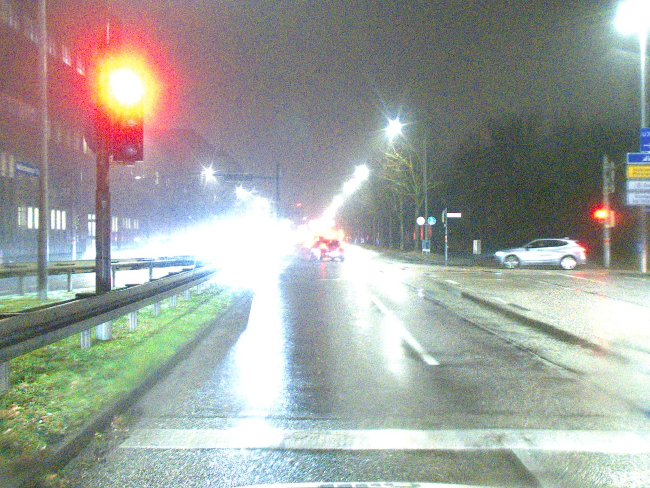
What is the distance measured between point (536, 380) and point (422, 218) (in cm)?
4596

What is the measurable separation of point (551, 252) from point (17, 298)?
25.3m

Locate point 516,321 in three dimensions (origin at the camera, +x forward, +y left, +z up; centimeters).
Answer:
(1241, -365, -140)

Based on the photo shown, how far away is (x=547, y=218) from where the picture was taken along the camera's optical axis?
56974mm

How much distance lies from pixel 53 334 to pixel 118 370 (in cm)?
138

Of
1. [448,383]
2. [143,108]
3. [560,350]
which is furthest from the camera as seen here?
[560,350]

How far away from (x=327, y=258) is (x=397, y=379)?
34.7 metres

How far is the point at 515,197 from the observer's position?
64.5m

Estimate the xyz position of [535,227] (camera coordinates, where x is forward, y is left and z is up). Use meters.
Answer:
(55.45, -17.85, 1.31)

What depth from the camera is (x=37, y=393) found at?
5.56 m

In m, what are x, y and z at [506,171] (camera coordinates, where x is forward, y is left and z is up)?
(69.71, -19.36, 7.38)

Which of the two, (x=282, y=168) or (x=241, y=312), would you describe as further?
(x=282, y=168)

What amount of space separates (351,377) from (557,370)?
253cm

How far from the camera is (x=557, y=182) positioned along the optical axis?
53.5m

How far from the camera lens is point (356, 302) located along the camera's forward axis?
1602 cm

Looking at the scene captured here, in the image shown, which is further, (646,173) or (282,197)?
(282,197)

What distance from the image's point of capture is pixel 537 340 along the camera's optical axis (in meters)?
10.2

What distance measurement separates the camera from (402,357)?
8.82 meters

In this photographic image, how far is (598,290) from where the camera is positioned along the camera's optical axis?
754 inches

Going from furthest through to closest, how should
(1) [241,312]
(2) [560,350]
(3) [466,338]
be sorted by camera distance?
(1) [241,312] > (3) [466,338] > (2) [560,350]

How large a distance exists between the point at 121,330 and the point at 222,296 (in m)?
5.28

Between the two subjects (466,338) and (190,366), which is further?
(466,338)

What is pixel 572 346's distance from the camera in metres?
9.69
